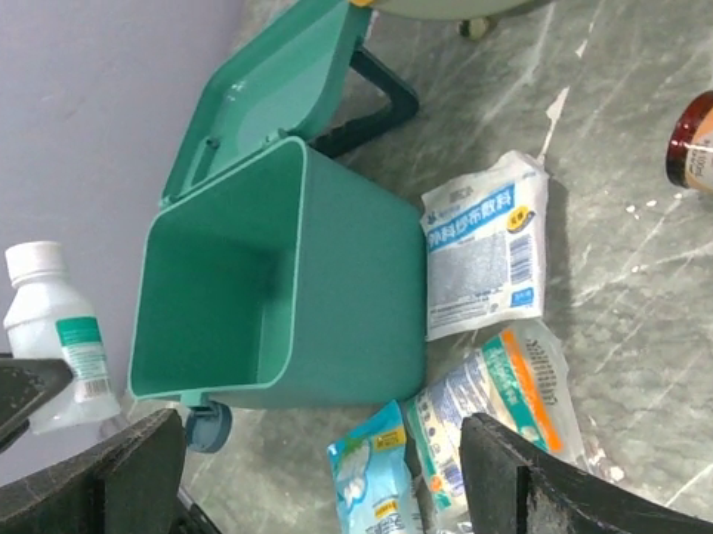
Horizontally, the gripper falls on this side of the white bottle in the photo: right
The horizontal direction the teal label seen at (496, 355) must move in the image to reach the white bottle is left.
